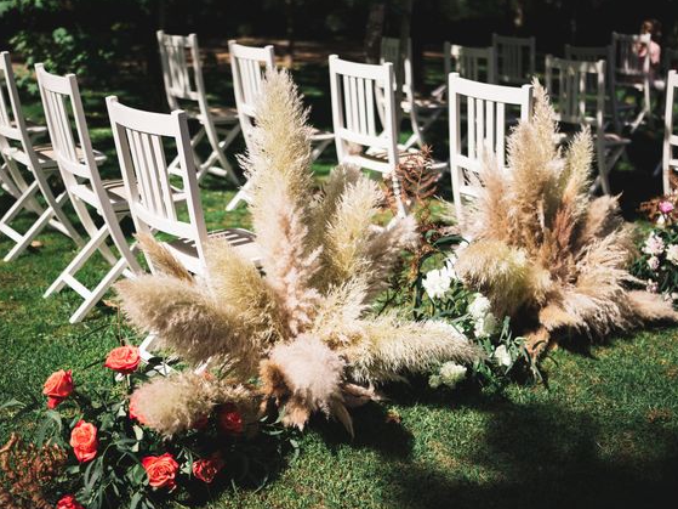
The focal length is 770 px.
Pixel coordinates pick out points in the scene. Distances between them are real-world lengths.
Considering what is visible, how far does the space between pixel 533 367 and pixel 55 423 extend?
200 cm

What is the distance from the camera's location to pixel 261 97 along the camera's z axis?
2768mm

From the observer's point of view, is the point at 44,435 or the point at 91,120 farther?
the point at 91,120

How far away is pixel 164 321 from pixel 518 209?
1.71 metres

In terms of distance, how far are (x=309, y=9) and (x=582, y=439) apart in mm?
16189

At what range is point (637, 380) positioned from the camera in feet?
11.3

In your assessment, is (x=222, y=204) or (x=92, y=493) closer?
(x=92, y=493)

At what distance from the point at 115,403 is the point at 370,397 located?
101 centimetres

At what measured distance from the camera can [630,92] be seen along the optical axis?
33.1 feet

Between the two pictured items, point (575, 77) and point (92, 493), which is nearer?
point (92, 493)

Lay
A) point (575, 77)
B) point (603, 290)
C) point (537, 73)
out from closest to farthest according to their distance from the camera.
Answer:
point (603, 290) < point (575, 77) < point (537, 73)

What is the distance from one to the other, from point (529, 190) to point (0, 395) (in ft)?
8.27

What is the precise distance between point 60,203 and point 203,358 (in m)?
2.63

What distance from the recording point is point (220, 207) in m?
6.14

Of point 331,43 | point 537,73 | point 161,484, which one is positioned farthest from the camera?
point 331,43

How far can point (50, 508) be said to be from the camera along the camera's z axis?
2629 millimetres

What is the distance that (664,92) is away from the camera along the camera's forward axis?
340 inches

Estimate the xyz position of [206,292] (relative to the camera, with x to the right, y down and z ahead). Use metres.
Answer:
(-0.48, 0.14, 2.80)

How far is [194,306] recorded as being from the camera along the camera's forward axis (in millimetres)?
2549

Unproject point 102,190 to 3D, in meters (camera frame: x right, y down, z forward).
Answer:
(-1.21, -0.33, 3.91)

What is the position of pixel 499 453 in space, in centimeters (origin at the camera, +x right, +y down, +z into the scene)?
(62, 77, 299)

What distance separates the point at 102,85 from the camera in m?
10.5

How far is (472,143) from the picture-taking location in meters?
4.20
